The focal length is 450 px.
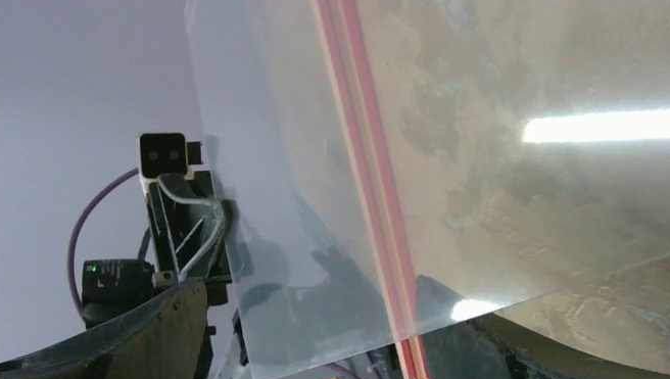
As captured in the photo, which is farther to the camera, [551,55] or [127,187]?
[127,187]

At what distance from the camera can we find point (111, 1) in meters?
0.632

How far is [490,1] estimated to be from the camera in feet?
0.490

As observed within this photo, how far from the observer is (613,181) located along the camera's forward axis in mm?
124

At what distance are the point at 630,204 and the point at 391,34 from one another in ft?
0.470

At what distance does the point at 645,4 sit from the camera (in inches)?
4.01

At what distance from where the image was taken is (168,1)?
653 mm

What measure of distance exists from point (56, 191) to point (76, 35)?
23.9cm

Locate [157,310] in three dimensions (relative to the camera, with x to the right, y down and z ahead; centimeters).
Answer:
(-4.3, 2.9, 10.4)

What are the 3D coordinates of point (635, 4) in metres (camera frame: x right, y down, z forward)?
(0.067, -0.041, 0.104)

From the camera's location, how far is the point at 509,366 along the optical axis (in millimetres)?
78

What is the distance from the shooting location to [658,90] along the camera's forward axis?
0.105 meters

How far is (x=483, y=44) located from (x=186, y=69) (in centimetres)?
61.1

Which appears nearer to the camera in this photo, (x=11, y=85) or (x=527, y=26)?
(x=527, y=26)

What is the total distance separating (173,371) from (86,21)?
2.213 ft

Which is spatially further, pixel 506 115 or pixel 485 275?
pixel 485 275

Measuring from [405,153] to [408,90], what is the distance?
0.041 metres

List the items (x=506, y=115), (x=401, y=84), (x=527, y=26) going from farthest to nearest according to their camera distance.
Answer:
(x=401, y=84) → (x=506, y=115) → (x=527, y=26)

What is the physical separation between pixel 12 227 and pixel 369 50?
68.3 centimetres

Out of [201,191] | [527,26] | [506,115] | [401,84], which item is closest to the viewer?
[527,26]

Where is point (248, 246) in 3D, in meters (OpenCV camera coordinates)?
(-0.058, 0.038, 0.294)

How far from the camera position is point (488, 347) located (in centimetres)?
8.8

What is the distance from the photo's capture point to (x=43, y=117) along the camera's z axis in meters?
0.645
